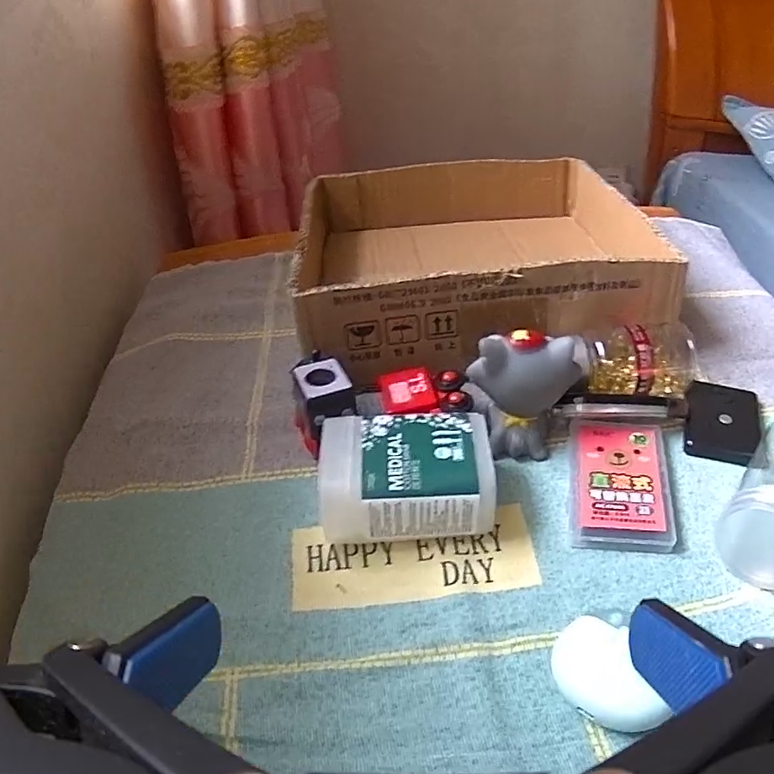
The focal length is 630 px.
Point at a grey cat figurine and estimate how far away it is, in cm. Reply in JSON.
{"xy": [524, 373], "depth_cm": 32.4}
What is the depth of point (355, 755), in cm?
23.5
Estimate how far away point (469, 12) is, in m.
1.108
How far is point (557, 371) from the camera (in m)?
0.324
